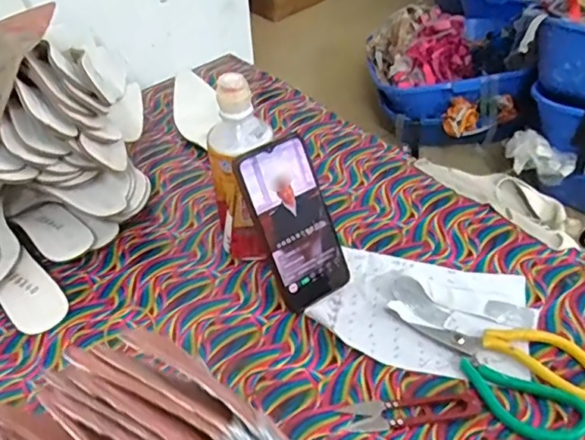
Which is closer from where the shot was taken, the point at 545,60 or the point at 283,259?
the point at 283,259

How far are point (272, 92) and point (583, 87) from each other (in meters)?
1.052

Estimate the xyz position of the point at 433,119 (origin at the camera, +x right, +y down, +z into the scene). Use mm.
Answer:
(469, -333, 1851)

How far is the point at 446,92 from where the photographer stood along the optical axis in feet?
5.813

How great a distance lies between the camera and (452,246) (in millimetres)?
615

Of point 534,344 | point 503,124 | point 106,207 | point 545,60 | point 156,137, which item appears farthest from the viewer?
point 503,124

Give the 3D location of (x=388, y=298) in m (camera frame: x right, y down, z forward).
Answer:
(0.095, 0.078, 0.552)

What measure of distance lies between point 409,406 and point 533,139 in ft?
4.185

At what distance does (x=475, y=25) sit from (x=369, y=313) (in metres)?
2.027

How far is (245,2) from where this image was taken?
0.954 metres

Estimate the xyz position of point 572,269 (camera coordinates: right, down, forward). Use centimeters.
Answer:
(29.5, 5.2, 58.7)

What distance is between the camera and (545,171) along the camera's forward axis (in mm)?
1589

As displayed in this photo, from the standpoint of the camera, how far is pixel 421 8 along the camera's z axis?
6.612 ft

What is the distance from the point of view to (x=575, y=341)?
1.692ft

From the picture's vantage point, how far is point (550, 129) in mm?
1615

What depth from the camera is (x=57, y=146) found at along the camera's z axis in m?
0.542

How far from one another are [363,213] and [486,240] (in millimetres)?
141

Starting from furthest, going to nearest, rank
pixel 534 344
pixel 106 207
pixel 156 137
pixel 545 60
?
pixel 545 60, pixel 156 137, pixel 106 207, pixel 534 344

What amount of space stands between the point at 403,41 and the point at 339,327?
1.551 metres

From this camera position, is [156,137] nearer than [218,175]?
No

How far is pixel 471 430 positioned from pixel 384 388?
7.8 centimetres

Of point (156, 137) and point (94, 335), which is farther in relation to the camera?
point (156, 137)

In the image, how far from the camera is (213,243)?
63.4 cm
